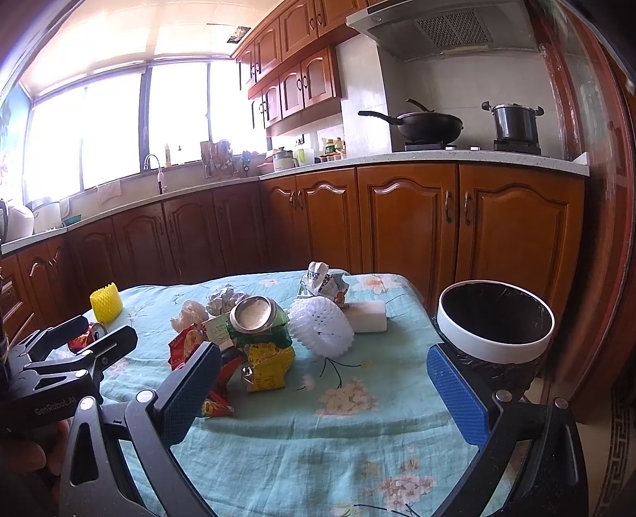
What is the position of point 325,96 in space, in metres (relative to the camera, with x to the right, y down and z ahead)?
(0.018, -1.117, 1.257)

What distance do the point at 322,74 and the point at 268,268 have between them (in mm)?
1457

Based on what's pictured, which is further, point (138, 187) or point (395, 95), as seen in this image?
point (138, 187)

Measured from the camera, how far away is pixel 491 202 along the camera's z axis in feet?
2.031

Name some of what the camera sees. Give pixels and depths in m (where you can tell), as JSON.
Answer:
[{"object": "crumpled white wrapper", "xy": [320, 278], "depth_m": 0.315}, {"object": "crumpled yellow packet", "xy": [268, 366], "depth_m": 0.246}, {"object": "white foam block", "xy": [368, 316], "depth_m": 0.321}, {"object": "white foam fruit net", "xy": [322, 328]}]

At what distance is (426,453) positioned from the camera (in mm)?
150

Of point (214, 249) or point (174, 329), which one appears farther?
point (214, 249)

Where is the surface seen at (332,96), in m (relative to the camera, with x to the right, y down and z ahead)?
(0.056, -1.083, 1.227)

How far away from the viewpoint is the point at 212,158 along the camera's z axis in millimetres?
1672

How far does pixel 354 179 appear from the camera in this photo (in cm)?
101.6

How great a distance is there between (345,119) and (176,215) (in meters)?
1.208

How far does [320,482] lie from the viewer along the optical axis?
0.139m

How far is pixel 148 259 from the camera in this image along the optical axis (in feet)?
4.113

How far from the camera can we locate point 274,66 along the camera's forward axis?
1330 mm

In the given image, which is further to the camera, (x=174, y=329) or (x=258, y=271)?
(x=258, y=271)

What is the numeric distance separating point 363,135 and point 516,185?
929mm

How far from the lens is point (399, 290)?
1.433 ft

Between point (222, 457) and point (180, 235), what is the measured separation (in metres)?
1.516
